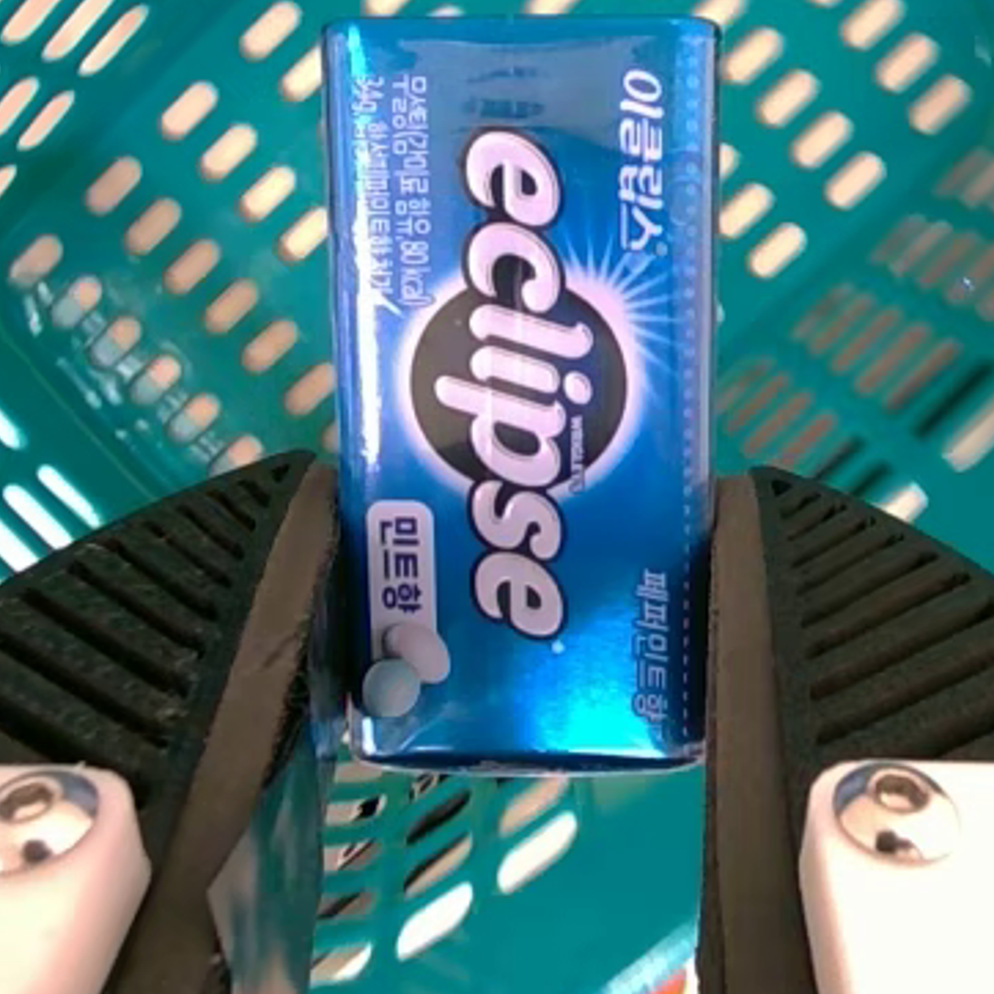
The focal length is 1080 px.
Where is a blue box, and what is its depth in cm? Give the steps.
Location: (525, 160)
Edges: (520, 17), (520, 767)
Apparent size = 767 - 17 = 750 px
Real size ~ 7.6 cm
Distance = focal length * real size / apparent size = 1080 * 7.6 / 750 = 10.9 cm
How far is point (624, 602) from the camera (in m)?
0.11
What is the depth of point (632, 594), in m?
0.11
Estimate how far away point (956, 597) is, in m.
0.10
